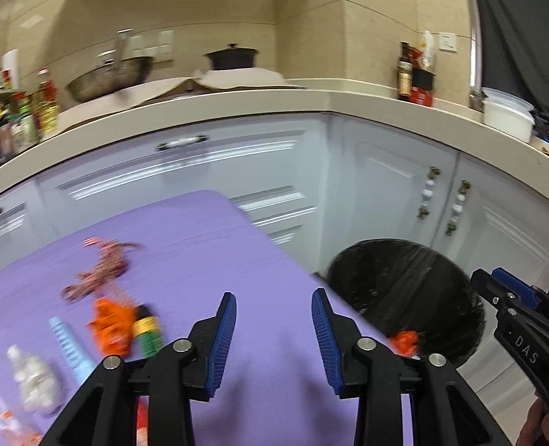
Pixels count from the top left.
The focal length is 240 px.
[INFO] lens-to-surface at <324, 294> distance: 4.3 in.
[INFO] the surface at <196, 310> depth estimate: 8.2 in.
[INFO] distance between the surface at <194, 99> and the surface at <324, 294>: 20.0 in.
[INFO] distance camera to the surface at <194, 99>: 18.3 in.
